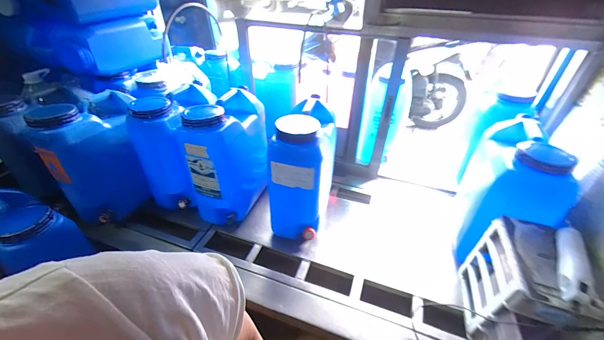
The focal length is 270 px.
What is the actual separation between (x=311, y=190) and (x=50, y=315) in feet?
2.182

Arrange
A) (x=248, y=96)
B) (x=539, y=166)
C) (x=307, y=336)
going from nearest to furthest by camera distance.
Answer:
(x=539, y=166) < (x=248, y=96) < (x=307, y=336)

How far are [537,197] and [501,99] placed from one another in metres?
0.429

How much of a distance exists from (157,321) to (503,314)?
73.7 centimetres

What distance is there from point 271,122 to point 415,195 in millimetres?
860

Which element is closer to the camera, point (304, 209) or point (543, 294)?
point (543, 294)

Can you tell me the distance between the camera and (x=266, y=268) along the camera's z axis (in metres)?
0.852

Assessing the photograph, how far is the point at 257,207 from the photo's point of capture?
1.022 meters

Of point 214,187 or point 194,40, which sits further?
point 194,40

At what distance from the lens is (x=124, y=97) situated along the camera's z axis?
885 millimetres

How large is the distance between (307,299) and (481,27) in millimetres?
1040

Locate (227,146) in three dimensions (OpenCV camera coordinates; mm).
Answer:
(-223, -71, 802)

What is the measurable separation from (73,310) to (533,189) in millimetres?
882

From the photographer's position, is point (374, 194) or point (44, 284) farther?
point (374, 194)

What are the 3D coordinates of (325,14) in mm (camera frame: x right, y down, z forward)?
(166, -1095, 1886)

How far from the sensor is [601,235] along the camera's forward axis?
0.555 m

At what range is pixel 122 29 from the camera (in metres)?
1.028

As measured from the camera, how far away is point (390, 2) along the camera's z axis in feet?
2.839

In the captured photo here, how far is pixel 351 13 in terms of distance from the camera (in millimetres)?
2024

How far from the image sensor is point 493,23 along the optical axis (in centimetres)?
87.7

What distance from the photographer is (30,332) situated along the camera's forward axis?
13.4 centimetres

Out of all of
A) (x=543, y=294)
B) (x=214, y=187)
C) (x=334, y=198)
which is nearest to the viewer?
(x=543, y=294)

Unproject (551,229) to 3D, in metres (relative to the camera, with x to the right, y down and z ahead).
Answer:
(0.594, 0.142, 0.638)
